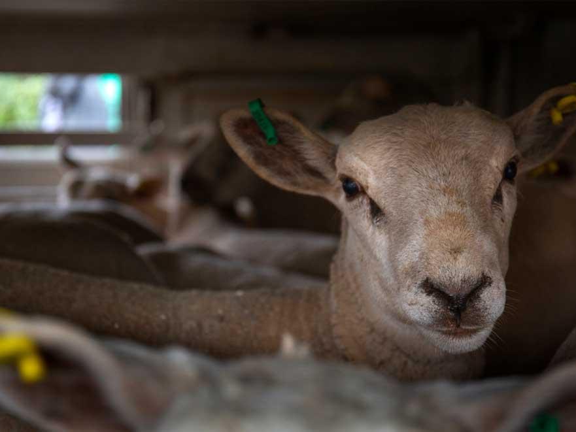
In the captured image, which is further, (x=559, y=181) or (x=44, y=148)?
(x=44, y=148)

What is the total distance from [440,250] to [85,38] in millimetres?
7921

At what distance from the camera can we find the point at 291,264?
171 inches

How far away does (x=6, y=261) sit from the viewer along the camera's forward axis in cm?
259

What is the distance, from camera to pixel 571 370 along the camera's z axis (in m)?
1.13

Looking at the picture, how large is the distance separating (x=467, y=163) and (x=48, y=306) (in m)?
1.35

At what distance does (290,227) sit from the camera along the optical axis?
6.54m

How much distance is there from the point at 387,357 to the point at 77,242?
139 centimetres

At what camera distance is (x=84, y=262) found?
2.93m

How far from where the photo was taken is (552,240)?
10.3 feet

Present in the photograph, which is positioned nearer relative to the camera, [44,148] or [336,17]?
[336,17]

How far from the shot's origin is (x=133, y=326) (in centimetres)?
246

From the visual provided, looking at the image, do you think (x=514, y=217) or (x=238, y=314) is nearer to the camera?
(x=238, y=314)

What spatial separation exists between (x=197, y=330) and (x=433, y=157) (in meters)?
0.95

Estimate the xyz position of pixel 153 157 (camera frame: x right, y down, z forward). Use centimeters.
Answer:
(-141, -62, 815)

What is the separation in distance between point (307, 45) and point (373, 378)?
7.89 metres

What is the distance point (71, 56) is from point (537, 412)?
8590 mm

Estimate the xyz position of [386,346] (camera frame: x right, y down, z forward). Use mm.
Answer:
(295, 393, 2336)

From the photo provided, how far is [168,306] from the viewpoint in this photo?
100 inches

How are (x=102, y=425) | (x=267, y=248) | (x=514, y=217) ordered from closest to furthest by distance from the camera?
(x=102, y=425), (x=514, y=217), (x=267, y=248)

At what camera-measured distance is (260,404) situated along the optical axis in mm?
1133

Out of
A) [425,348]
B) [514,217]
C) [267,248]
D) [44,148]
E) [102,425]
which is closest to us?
[102,425]

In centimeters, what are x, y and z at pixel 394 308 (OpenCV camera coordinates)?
(30, 26, 216)
